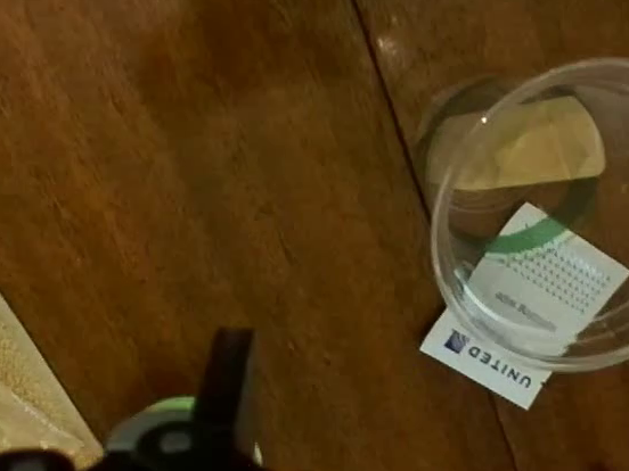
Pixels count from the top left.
the white packet at pixel column 485, row 364 depth beyond the spot at pixel column 45, row 453	10.4 inches
distance from the spot at pixel column 212, row 172 to the white packet at pixel column 485, row 364	5.9 inches
the spot at pixel column 95, row 200 to the spot at pixel column 45, row 453 dist	9.0 inches
the spot at pixel column 75, row 88 camera range	12.4 inches
